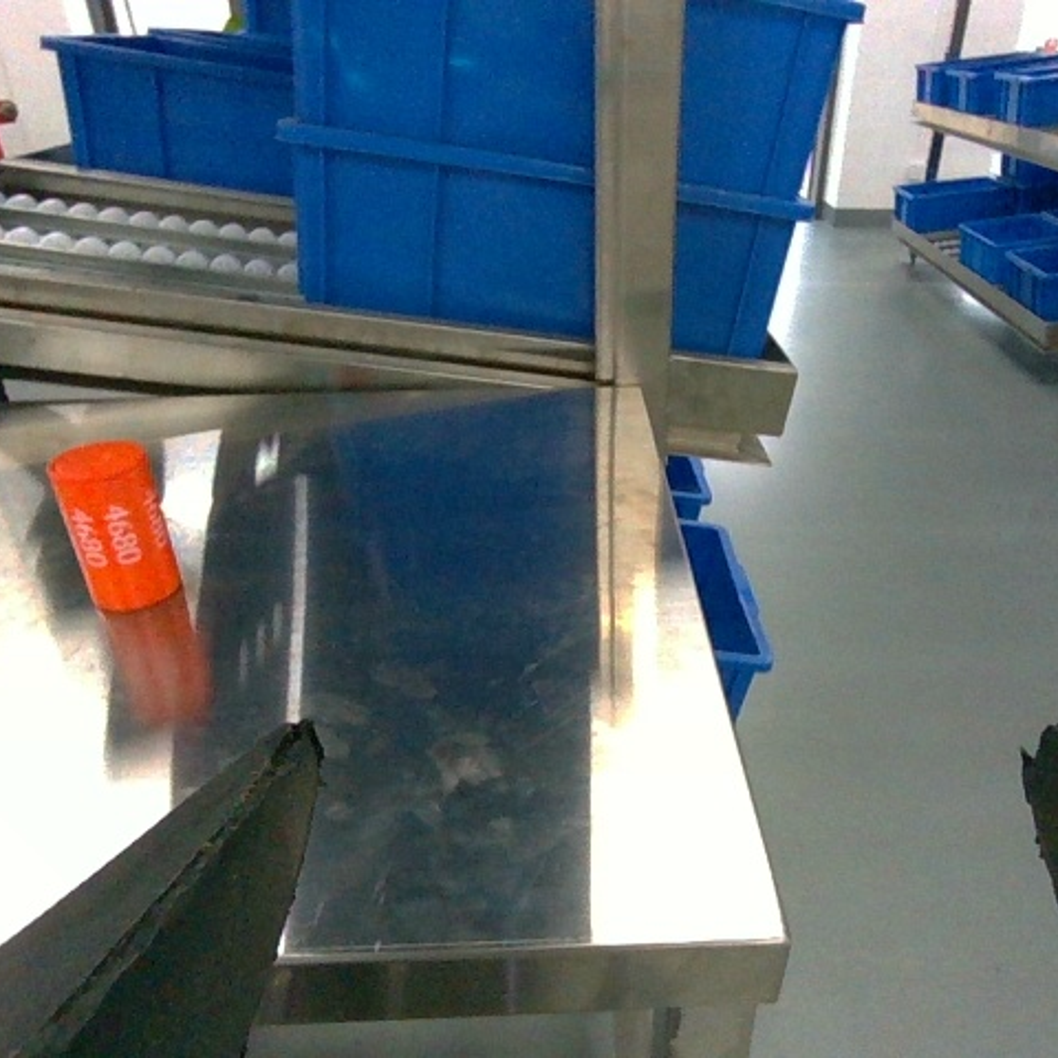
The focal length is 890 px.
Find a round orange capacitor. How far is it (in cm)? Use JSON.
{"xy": [104, 490], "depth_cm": 44.6}
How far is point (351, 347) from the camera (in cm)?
81.3
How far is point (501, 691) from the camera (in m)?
0.426
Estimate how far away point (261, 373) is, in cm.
78.7
